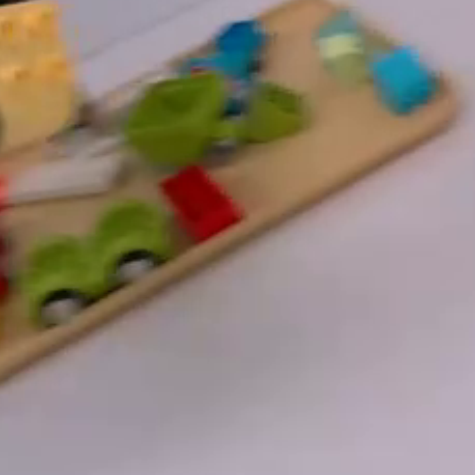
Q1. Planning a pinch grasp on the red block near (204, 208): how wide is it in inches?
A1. I'd put it at 1.2 inches.

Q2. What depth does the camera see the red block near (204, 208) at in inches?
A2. Roughly 19.2 inches from the viewpoint.

